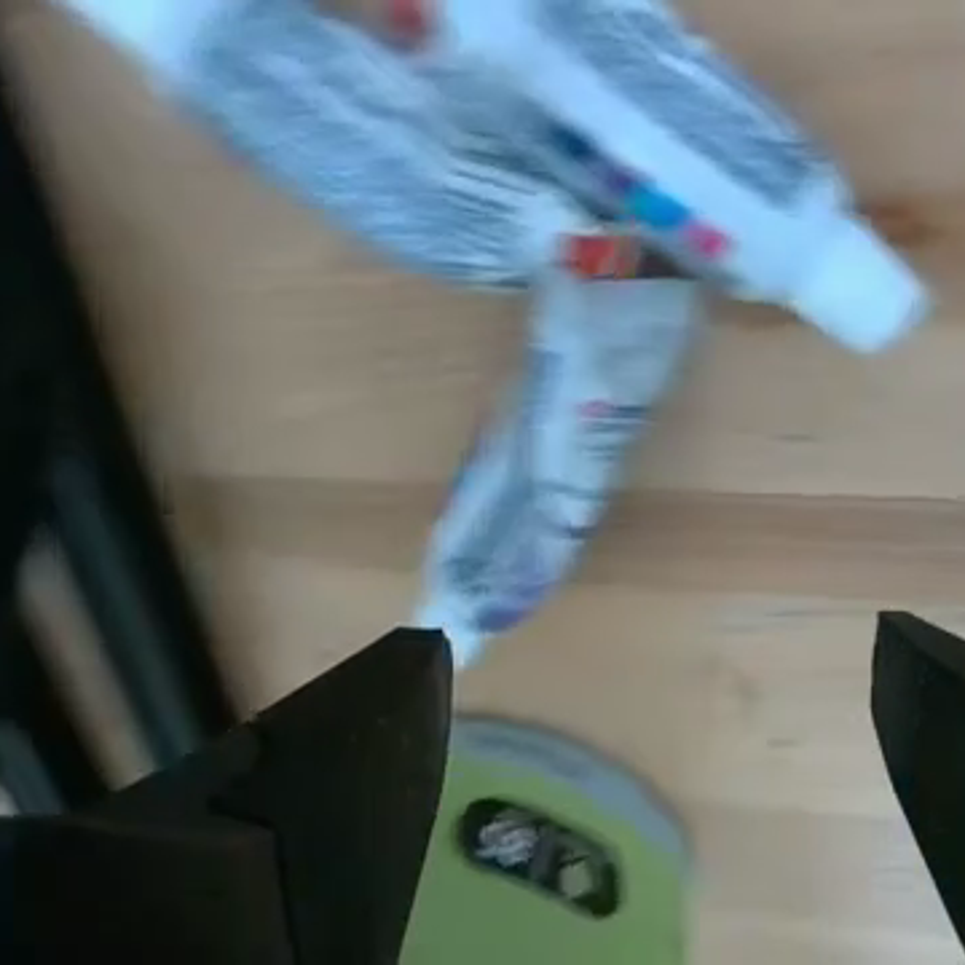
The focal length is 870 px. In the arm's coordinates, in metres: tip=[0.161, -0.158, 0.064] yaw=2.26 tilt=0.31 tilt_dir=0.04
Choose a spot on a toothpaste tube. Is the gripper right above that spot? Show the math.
Toothpaste tube: pixel (609, 325)
Where the gripper would land: (705, 370)
Error right in the picture ~ -0.017 m
Error up in the picture ~ 0.014 m
Picture right, in the arm's axes = (cos(yaw), sin(yaw)) = (cos(2.26), sin(2.26)) = (-0.636, 0.772)
Picture up, in the arm's axes = (-sin(yaw), cos(yaw)) = (-0.772, -0.636)
Move = error right * picture right + error up * picture up = -0.017 * (-0.636, 0.772) + 0.014 * (-0.772, -0.636) = (0.000, -0.022) m
Target = tip + move = (0.161, -0.158) + (0.000, -0.022) = (0.161, -0.180) m
Distance to move = sqrt(0.000**2 + (-0.022)**2) = 0.022 m
Lined up (within 0.02 m)? 0.022 >= 0.02, so no
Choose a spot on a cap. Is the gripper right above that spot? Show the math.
Cap: pixel (859, 296)
Where the gripper would land: (705, 370)
Error right in the picture ~ 0.025 m
Error up in the picture ~ 0.024 m
Picture right, in the arm's axes = (cos(yaw), sin(yaw)) = (cos(2.26), sin(2.26)) = (-0.636, 0.772)
Picture up, in the arm's axes = (-sin(yaw), cos(yaw)) = (-0.772, -0.636)
Move = error right * picture right + error up * picture up = 0.025 * (-0.636, 0.772) + 0.024 * (-0.772, -0.636) = (-0.034, 0.004) m
Target = tip + move = (0.161, -0.158) + (-0.034, 0.004) = (0.127, -0.154) m
Distance to move = sqrt((-0.034)**2 + 0.004**2) = 0.034 m
Lined up (within 0.02 m)? 0.034 >= 0.02, so no
